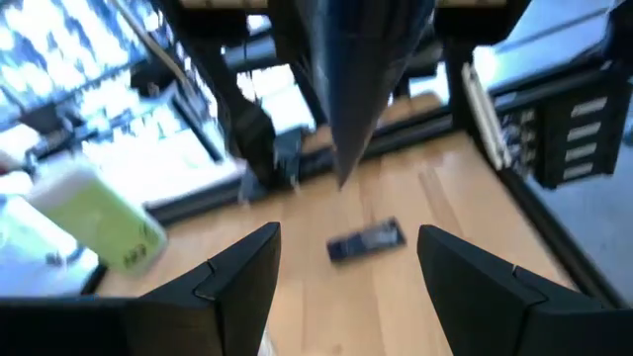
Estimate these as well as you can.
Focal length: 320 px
Query: Of the surface at <525, 79> and the surface at <310, 320>, which one is farther from the camera?
Result: the surface at <525, 79>
Query: Where along the depth axis is the surface at <93, 40>, counting from the camera?
Result: 284.0 centimetres
Query: Report the depth value at the surface at <404, 210>.
Result: 45.6 centimetres
Query: Depth estimate for the surface at <259, 291>, please.
Result: 8.2 centimetres
Query: Camera-to-surface at <134, 58> range?
Result: 290.2 centimetres
Query: How far does the surface at <259, 291> sit from the surface at <525, 79>?
Result: 60.7 centimetres
Query: Depth of the surface at <179, 100> from the viewer?
Result: 207.9 centimetres
